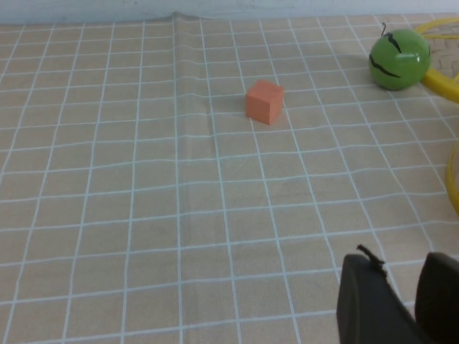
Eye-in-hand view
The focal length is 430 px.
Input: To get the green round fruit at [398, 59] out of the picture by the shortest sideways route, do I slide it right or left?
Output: Right.
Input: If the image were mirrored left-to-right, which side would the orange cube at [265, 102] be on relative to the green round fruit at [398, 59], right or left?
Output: Right.
